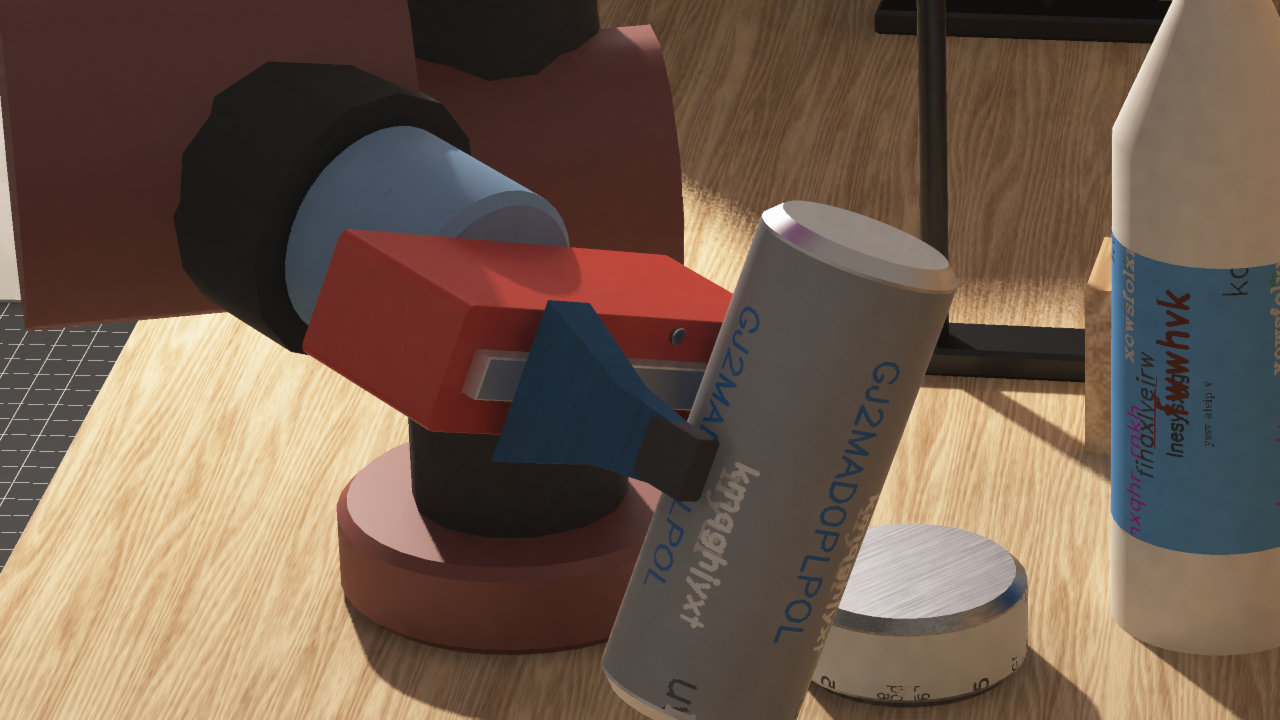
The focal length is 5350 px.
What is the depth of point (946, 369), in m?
2.140
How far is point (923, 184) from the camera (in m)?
2.121
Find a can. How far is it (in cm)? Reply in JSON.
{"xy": [781, 467], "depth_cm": 134.8}
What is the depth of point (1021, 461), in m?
2.067
